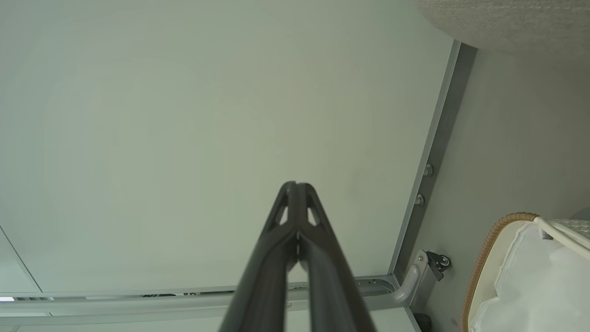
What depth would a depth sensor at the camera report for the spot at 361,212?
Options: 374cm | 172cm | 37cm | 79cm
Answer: 79cm
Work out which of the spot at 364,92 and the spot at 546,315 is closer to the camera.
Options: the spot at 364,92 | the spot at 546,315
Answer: the spot at 546,315
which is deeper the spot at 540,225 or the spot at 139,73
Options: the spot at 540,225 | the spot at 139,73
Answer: the spot at 139,73
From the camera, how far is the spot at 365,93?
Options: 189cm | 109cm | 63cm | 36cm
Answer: 63cm
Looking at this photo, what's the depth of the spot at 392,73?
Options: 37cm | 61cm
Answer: 61cm
